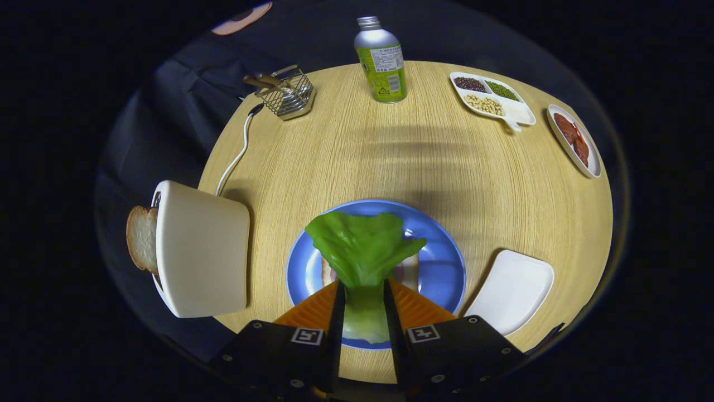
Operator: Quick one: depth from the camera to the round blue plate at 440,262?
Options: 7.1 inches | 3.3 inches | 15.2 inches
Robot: 7.1 inches
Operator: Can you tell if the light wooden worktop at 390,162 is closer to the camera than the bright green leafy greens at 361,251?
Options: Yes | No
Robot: No
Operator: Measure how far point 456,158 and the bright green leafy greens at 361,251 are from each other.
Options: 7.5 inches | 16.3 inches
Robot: 7.5 inches
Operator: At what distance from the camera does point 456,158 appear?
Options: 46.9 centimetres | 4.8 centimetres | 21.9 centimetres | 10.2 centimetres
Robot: 21.9 centimetres
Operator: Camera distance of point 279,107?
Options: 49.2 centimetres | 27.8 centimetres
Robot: 27.8 centimetres
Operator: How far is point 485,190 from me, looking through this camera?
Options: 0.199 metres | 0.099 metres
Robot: 0.199 metres
